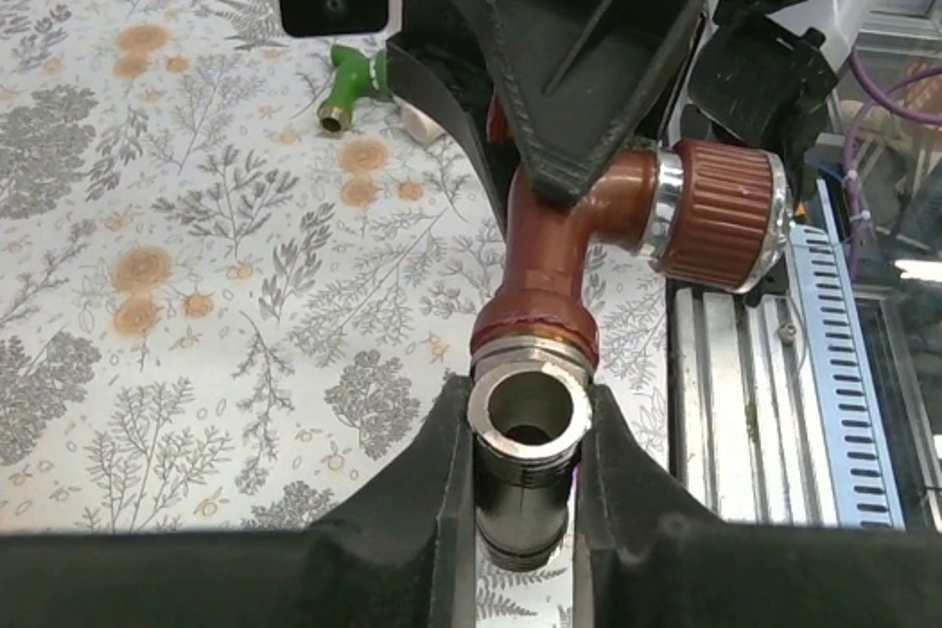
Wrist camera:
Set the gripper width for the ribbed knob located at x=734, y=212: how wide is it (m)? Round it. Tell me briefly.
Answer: Width-wise, the ribbed knob located at x=734, y=212 comes in at 0.03 meters.
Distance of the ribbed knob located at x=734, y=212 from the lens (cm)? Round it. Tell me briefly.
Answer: From the lens, the ribbed knob located at x=734, y=212 is about 17 centimeters away.
